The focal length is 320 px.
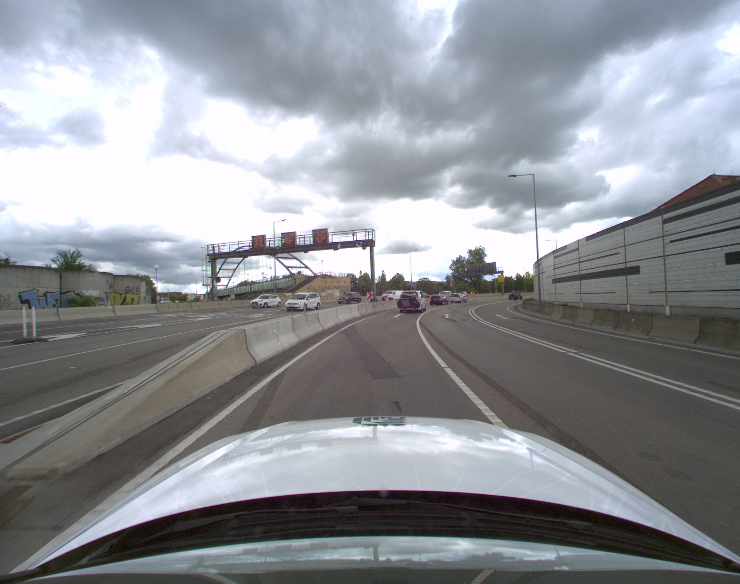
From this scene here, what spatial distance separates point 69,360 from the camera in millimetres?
8390

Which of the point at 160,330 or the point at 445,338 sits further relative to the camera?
the point at 160,330

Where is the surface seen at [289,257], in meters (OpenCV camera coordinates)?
(-19.19, -8.06, 77.44)

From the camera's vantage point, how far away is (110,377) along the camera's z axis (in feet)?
21.4

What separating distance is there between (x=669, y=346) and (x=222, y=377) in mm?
12037

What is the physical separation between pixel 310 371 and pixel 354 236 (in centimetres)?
2471

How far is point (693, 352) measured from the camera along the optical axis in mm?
8464

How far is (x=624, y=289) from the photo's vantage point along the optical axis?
52.3 ft

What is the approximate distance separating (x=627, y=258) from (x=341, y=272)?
160ft

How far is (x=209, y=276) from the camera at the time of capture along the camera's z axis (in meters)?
35.3

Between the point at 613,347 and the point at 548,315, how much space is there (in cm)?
1419

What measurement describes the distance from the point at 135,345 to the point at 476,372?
1081 centimetres

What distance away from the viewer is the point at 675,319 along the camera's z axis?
11.0 meters

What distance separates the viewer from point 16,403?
499 cm

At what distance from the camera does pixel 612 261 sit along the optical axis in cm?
1679

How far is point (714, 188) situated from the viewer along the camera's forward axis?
10.8 metres

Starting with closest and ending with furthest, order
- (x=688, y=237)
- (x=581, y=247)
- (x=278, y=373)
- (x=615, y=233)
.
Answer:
(x=278, y=373)
(x=688, y=237)
(x=615, y=233)
(x=581, y=247)

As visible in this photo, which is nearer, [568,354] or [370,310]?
[568,354]

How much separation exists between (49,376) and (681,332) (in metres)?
17.4

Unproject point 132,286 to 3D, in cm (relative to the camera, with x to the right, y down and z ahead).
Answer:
(-2372, -58, 3276)

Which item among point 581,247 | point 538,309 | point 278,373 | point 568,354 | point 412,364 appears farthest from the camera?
point 538,309

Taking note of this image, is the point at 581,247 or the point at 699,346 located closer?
the point at 699,346

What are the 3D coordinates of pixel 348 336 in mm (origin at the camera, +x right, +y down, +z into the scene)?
(-774, 1649, 12070)
